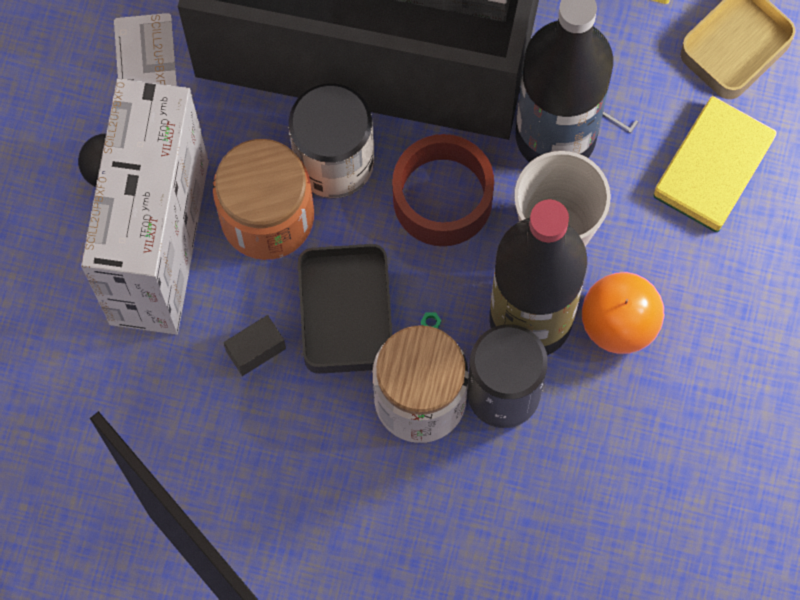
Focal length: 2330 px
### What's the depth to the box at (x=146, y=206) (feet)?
6.4 feet

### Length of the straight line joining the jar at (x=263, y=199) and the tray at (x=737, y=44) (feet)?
1.6 feet

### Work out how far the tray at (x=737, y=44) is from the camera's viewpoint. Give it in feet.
7.2 feet

